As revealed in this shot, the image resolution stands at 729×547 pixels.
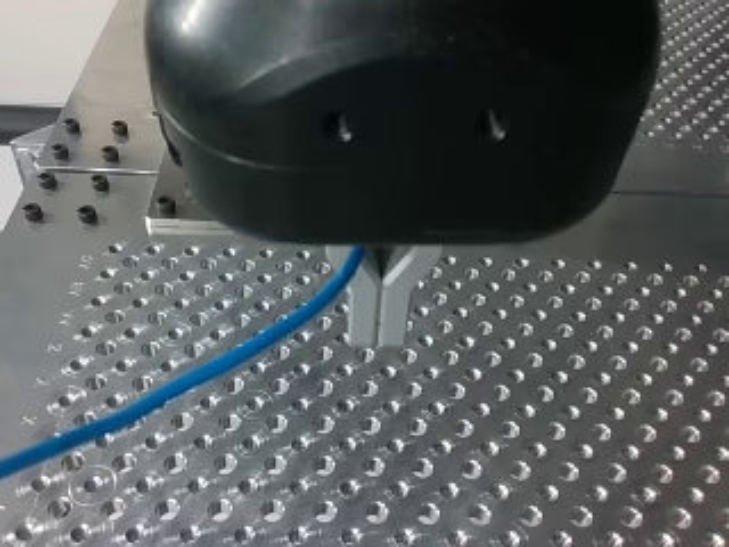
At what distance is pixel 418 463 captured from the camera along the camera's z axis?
0.284 metres

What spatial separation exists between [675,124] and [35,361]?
0.448 m

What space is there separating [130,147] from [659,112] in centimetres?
37.4

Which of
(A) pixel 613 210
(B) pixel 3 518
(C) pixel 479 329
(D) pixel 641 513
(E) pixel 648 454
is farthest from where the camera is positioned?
(A) pixel 613 210

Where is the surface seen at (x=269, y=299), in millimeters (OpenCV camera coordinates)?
(-47, 13, 345)

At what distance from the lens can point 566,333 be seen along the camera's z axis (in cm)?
34.7

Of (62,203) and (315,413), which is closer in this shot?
(315,413)

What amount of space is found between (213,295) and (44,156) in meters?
0.162

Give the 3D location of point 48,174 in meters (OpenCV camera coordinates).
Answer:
(-0.183, -0.058, 0.396)

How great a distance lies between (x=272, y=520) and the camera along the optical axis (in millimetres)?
258

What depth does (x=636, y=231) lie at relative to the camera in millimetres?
415

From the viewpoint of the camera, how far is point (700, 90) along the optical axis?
21.80 inches

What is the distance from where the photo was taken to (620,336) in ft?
1.147

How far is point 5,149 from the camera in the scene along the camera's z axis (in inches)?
19.13

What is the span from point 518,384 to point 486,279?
0.231 feet

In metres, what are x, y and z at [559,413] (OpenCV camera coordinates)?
(0.086, 0.062, 0.310)

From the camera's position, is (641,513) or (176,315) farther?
(176,315)

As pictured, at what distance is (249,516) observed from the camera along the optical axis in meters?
0.259

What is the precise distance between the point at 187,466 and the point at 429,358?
4.75 inches

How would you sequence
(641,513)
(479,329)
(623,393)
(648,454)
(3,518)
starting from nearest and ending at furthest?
(3,518) < (641,513) < (648,454) < (623,393) < (479,329)

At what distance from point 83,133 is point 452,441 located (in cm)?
30.6

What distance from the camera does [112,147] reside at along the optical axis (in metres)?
0.421

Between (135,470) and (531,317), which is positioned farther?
(531,317)
